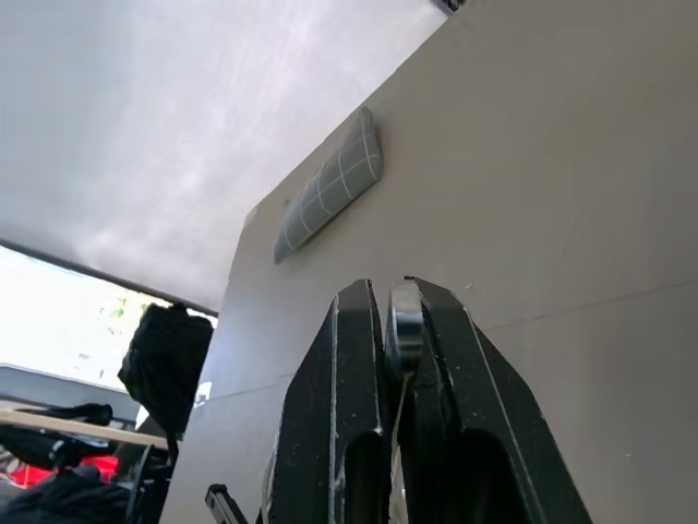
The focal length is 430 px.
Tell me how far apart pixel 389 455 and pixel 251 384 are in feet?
1.815

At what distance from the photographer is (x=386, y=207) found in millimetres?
451

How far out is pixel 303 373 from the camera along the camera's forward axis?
0.228 feet

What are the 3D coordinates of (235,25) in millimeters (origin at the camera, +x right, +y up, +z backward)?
(-192, 414, -747)

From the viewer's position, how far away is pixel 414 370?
67 millimetres

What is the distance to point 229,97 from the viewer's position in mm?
874

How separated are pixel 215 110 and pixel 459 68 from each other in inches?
24.45

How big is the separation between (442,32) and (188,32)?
1.630 feet

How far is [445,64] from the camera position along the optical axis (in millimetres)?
461

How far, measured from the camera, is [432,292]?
0.085 meters

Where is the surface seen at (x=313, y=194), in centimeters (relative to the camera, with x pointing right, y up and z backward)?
(-4.0, 8.6, -54.3)

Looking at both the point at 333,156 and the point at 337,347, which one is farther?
the point at 333,156

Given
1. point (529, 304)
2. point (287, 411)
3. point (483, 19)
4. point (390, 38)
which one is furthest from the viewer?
point (390, 38)

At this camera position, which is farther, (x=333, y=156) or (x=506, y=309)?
(x=333, y=156)

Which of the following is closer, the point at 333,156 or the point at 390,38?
the point at 333,156

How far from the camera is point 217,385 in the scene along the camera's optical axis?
0.702 m

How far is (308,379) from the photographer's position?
0.222 feet

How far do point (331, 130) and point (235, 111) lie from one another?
20.5 centimetres

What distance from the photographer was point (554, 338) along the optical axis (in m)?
0.241

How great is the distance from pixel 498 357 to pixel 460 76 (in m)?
0.420

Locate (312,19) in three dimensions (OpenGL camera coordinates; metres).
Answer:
(-0.055, 0.410, -0.721)

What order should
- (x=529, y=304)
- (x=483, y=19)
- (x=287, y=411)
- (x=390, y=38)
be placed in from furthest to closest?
(x=390, y=38) > (x=483, y=19) > (x=529, y=304) > (x=287, y=411)
